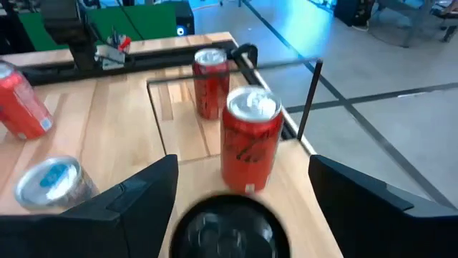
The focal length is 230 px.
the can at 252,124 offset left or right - right 13 millimeters
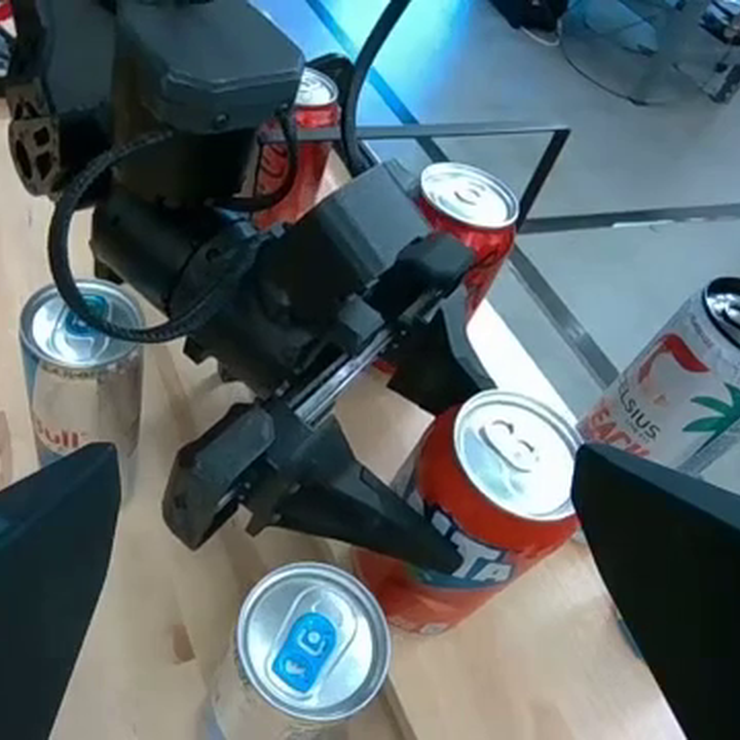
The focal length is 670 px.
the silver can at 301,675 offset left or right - left 10 millimeters
